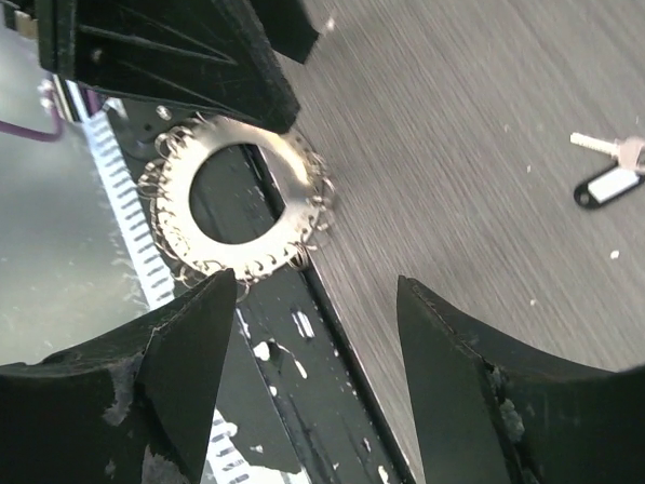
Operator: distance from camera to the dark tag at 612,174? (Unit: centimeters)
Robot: about 28.6cm
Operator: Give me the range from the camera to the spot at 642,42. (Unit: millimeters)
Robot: about 294mm
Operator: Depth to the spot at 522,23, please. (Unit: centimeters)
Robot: about 31.4cm
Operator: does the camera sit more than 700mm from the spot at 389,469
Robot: no
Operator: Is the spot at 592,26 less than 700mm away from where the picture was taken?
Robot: yes
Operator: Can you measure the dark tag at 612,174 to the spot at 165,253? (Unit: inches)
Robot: about 13.3in
